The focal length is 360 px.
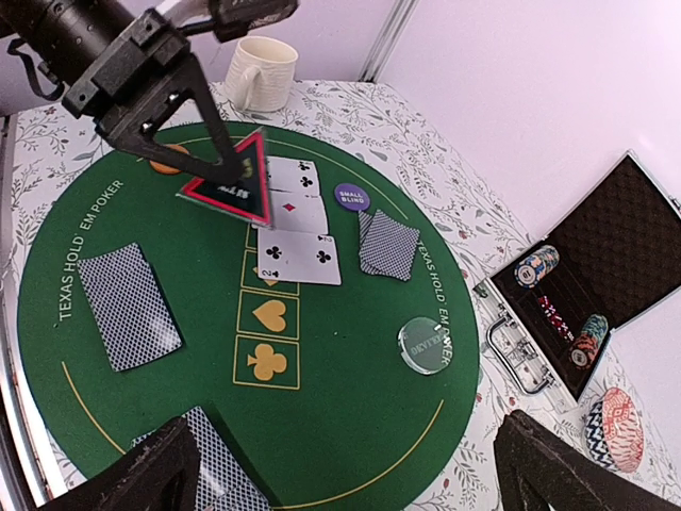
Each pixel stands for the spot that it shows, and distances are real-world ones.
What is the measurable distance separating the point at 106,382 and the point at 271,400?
5.23 inches

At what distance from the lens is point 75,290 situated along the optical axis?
252 millimetres

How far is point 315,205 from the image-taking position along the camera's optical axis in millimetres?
411

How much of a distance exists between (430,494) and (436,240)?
309 mm

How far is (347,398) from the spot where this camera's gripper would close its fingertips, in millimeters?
215

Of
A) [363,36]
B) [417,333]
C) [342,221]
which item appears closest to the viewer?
[417,333]

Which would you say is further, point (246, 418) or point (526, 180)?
point (526, 180)

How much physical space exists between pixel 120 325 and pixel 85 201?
0.146 metres

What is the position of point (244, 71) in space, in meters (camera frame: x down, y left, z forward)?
(-0.235, 0.127, 0.419)

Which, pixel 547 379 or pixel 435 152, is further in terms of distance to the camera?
pixel 435 152

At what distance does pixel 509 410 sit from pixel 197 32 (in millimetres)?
446

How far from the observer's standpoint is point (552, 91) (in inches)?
18.71

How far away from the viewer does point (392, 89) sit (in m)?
0.723

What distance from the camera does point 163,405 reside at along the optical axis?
234mm

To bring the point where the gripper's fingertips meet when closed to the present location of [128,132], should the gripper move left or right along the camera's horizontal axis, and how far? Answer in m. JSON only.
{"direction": "left", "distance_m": 0.110}

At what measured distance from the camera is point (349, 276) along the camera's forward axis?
1.234 feet

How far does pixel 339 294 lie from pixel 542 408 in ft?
0.940

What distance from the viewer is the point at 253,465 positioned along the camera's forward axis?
0.234m

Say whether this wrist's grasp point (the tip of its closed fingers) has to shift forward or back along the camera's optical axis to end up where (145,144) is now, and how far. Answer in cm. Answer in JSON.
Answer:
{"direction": "forward", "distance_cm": 7.0}

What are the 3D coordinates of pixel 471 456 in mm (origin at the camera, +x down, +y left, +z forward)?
(198, -127, 302)

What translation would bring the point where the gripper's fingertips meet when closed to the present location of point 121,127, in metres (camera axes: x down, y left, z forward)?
(-0.116, 0.113, 0.059)

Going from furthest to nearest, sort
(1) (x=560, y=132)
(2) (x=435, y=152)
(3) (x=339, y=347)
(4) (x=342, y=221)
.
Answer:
(2) (x=435, y=152) → (1) (x=560, y=132) → (4) (x=342, y=221) → (3) (x=339, y=347)

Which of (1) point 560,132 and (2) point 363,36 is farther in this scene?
(2) point 363,36

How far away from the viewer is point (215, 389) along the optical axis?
0.848 feet

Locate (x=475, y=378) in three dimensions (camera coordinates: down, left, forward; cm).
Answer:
(13.5, -14.3, 35.8)

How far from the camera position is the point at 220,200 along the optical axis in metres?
0.209

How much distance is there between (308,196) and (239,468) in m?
0.301
